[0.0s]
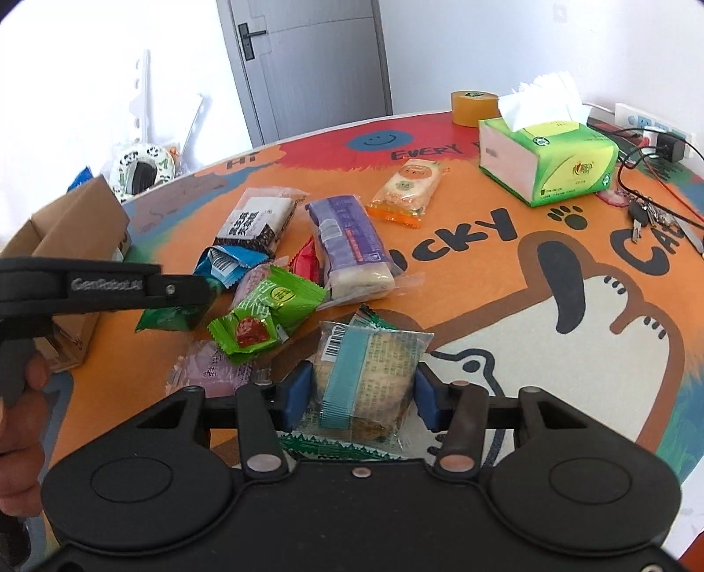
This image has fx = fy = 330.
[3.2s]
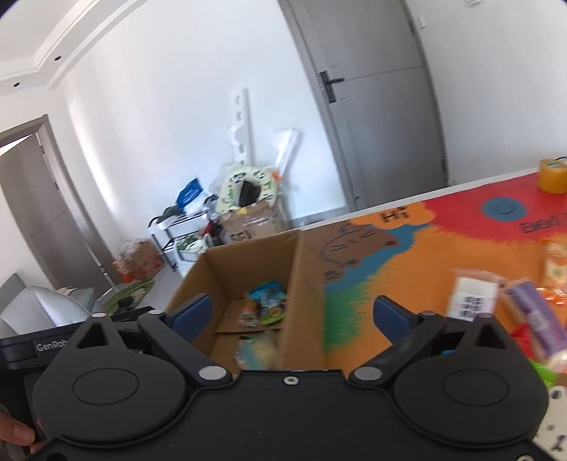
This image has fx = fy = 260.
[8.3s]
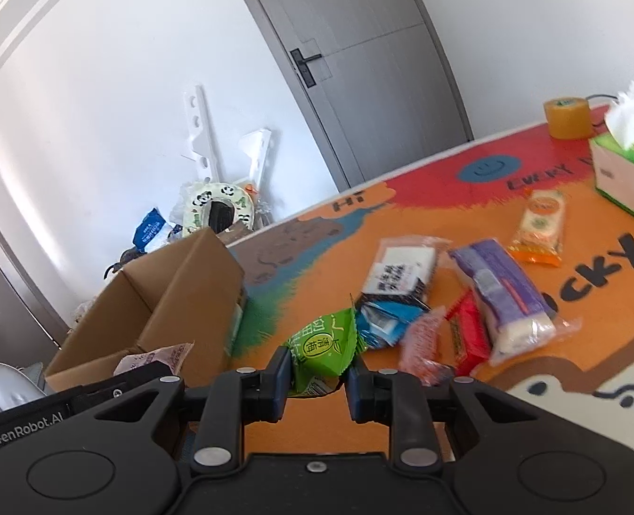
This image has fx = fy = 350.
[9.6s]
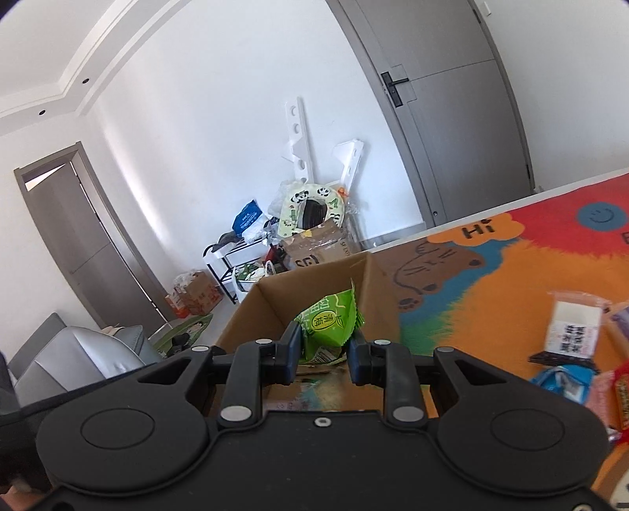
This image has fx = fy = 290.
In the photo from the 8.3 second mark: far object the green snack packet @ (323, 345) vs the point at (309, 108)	the point at (309, 108)
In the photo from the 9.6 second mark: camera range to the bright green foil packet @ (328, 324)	12.7 cm
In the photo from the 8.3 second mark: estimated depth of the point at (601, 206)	26.3 cm
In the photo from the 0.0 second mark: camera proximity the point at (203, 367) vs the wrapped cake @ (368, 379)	the wrapped cake @ (368, 379)
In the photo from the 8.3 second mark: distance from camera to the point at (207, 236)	36.8 cm
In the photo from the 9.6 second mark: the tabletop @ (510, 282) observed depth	30.2 cm
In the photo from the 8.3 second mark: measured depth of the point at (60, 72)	155.7 cm
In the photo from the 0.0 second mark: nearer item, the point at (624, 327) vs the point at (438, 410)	the point at (438, 410)
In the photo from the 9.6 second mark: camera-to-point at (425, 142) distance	164.8 cm
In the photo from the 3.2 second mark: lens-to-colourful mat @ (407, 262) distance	36.3 cm
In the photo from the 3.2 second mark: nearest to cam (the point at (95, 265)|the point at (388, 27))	the point at (388, 27)
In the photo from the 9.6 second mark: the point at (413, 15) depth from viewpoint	123.8 cm
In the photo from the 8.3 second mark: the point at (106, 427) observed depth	5.8 cm
